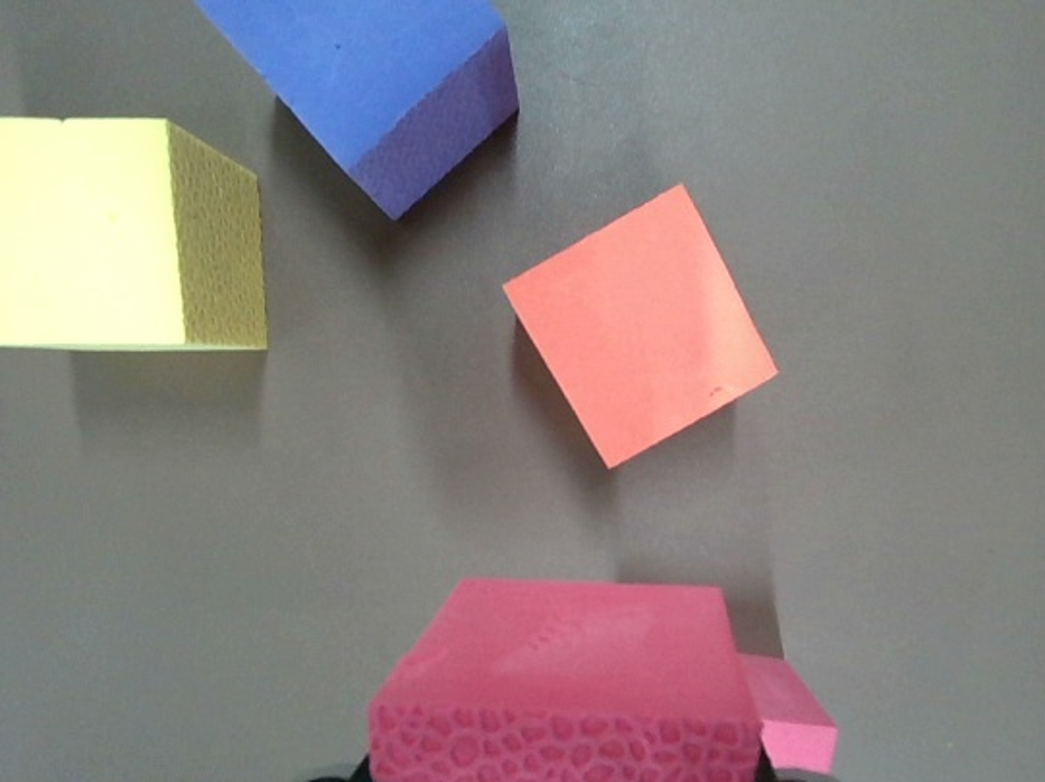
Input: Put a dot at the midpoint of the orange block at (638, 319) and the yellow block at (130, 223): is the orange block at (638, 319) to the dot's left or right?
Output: right
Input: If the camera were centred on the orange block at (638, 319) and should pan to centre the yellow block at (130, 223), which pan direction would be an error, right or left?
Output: right
